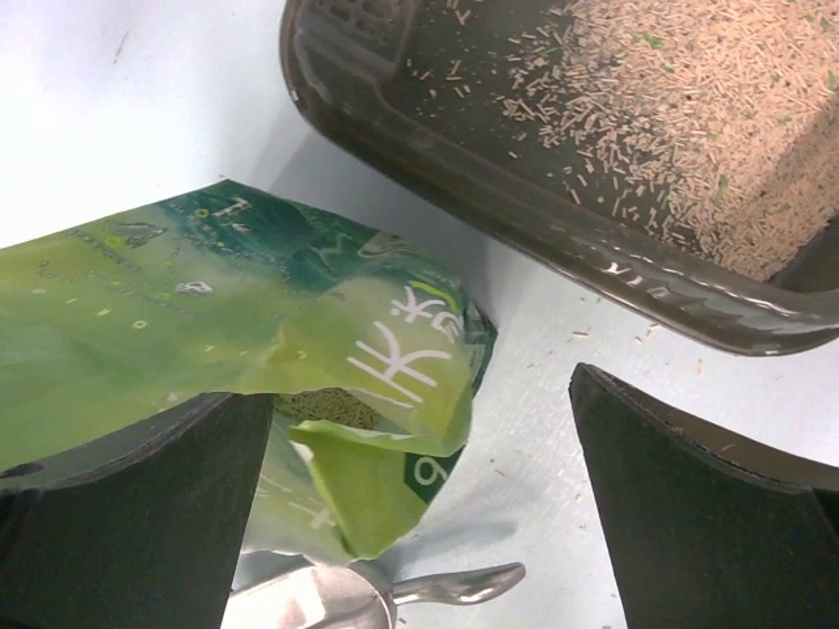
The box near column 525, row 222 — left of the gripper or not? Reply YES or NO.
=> NO.
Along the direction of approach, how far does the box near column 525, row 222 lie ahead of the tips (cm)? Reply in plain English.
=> 11.9 cm more.
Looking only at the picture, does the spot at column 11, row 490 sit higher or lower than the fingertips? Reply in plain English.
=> The spot at column 11, row 490 is lower in the picture.
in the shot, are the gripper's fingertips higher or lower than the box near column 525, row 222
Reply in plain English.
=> The gripper's fingertips are lower in the shot.
